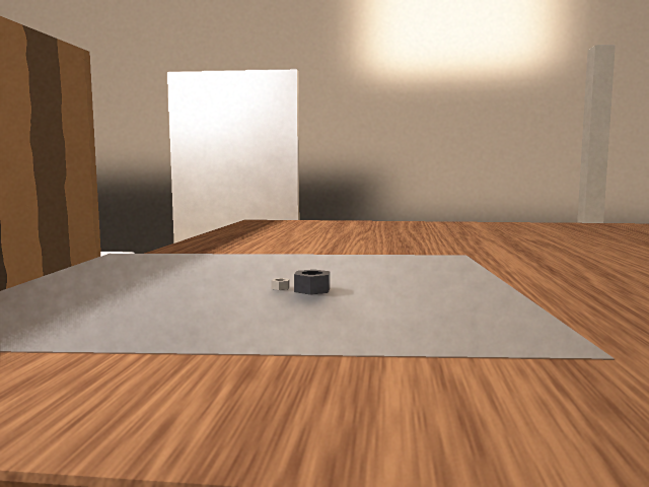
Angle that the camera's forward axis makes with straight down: 82°
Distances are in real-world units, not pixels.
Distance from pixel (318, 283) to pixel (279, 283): 3.2cm
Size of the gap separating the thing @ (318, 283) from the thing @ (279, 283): 0.6cm
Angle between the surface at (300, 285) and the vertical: 0°
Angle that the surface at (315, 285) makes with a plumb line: 0°
